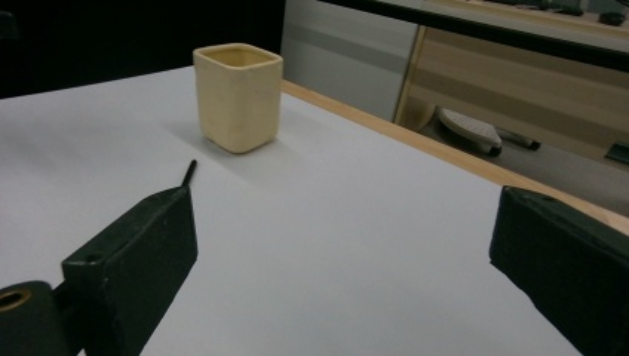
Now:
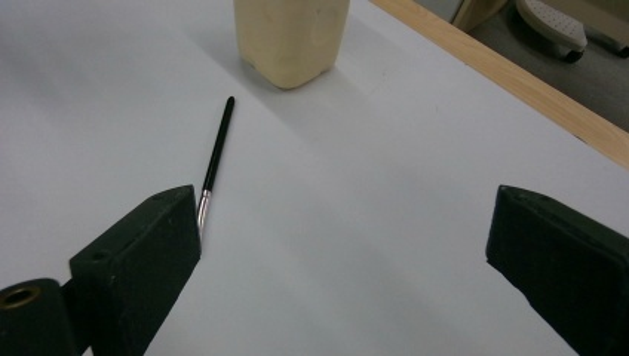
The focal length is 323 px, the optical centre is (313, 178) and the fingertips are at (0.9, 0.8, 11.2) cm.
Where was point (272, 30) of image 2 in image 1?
[224, 107]
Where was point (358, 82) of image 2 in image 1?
[297, 148]
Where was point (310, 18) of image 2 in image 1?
[251, 96]
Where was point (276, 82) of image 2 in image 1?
[230, 147]
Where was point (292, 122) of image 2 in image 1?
[246, 174]
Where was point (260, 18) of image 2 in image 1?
[215, 100]
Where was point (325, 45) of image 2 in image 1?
[264, 114]
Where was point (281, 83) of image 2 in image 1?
[233, 148]
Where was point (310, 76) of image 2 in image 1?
[257, 143]
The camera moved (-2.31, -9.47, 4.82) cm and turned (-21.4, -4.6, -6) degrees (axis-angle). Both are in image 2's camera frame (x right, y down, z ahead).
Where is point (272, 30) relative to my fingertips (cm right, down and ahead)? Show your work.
Match in image 1: (224, 107)
Lens distortion: small
With the camera's turn undone = (224, 107) rotated by (21.4, 4.6, 6) degrees = (254, -45)
Parallax in y = -45 - 30 = -75 px
Pixels from centre = -45 - 178 = -223 px
Depth = (focal length × move down - pixels from centre × move ahead) / parallax = (323 × (-9.47) - (-223) × 4.82) / (-75) = (-3058.81 - (-1074.86)) / (-75) = -1983.95 / (-75) = 26.5 cm
Right of the camera ≈ -3.4 cm
Down from the camera ≈ -12.3 cm
From the fingertips = (right, down, depth) - fingertips = (-3.4, -12.3, 26.5) - (0.9, 0.8, 11.2) = (-4.3, -13.1, 15.3) cm
Between the fingers? no
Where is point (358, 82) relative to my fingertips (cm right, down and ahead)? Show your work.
Match in image 1: (297, 148)
Lens distortion: small
With the camera's turn undone = (297, 148) rotated by (21.4, 4.6, 6) degrees = (333, 15)
Parallax in y = 15 - 82 = -67 px
Pixels from centre = 15 - 178 = -163 px
Depth = (focal length × move down - pixels from centre × move ahead) / parallax = (323 × (-9.47) - (-163) × 4.82) / (-67) = (-3058.81 - (-785.66)) / (-67) = -2273.15 / (-67) = 33.9 cm
Right of the camera = (x - centre x) × depth / focal length = (358 - 313) × 33.9 / 323 = 4.7 cm
Down from the camera = (y - centre y) × depth / focal length = (82 - 178) × 33.9 / 323 = -10.1 cm
From the fingertips = (right, down, depth) - fingertips = (4.7, -10.1, 33.9) - (0.9, 0.8, 11.2) = (3.8, -10.9, 22.7) cm
Between the fingers? no
